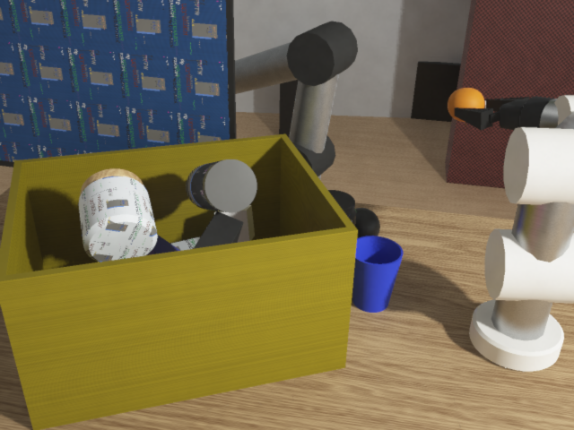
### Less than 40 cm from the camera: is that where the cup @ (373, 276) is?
no

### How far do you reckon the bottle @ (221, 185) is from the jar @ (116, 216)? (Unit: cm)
12.9 cm

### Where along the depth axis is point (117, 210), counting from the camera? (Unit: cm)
74.0 cm

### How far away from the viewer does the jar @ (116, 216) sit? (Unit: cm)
73.4 cm

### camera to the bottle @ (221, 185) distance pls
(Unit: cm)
76.3 cm

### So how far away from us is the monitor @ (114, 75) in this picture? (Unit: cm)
100.2 cm

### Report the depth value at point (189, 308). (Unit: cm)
73.5 cm

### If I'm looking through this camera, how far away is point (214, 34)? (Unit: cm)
93.0 cm

